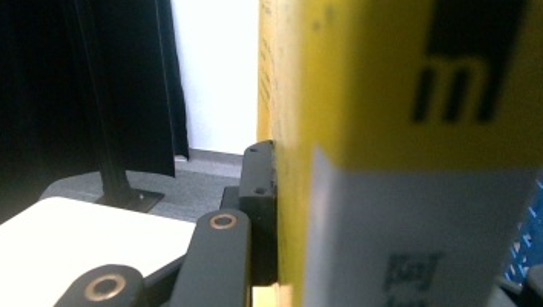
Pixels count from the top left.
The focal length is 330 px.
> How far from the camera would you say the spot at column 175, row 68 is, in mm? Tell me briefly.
Its depth is about 1891 mm.
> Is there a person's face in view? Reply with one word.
No
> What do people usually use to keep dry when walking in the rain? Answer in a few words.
An umbrella or raincoat
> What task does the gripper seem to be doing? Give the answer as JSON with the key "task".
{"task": "gripping or handling a yellow and grey object"}
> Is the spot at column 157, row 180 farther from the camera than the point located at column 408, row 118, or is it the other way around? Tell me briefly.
The spot at column 157, row 180 is farther.
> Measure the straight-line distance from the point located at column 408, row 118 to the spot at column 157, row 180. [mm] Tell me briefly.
That's roughly 2035 mm.
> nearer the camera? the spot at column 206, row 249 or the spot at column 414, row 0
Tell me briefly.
The spot at column 414, row 0 sits closer.
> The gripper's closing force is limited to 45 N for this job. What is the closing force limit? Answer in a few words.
45 N
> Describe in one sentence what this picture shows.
A close-up of a yellow and grey object with dark lettering beside black gripper parts, with a pale tabletop, a dark curtain and a white wall behind.
